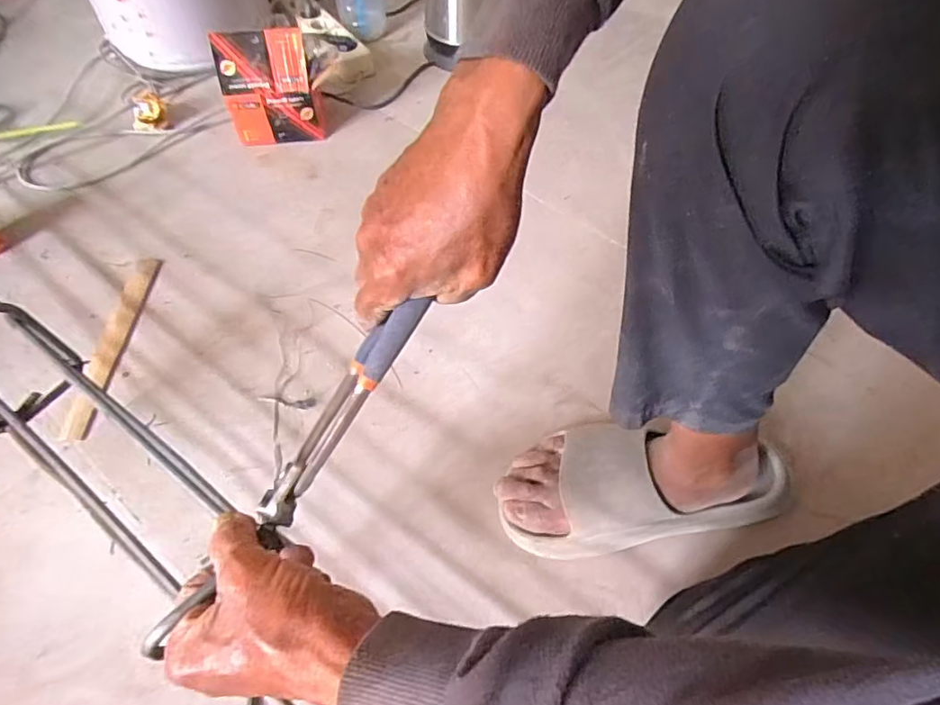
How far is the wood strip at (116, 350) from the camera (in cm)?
61.4
